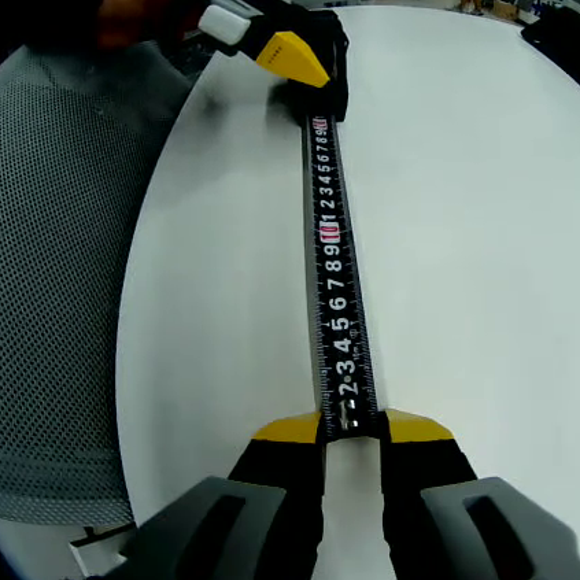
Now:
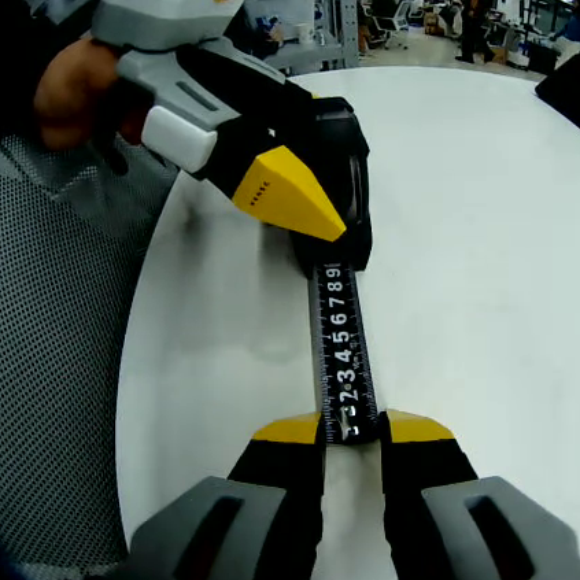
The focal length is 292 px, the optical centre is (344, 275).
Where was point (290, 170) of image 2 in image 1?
[295, 41]
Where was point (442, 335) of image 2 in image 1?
[404, 167]
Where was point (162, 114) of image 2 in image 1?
[216, 9]
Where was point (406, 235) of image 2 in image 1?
[381, 109]
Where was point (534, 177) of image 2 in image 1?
[500, 88]
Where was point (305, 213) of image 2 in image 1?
[303, 68]
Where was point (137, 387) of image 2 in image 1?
[156, 219]
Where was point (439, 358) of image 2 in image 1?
[401, 180]
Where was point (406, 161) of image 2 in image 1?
[388, 68]
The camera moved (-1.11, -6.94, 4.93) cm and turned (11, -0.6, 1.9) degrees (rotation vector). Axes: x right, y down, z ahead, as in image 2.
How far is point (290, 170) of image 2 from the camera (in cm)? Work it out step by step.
In image 1: (295, 41)
Lens distortion: too large to triangulate
Estimated depth ≈ 11.3 cm
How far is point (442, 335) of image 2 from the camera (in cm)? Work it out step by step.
In image 1: (404, 167)
Lens distortion: too large to triangulate
Estimated depth ≈ 14.6 cm
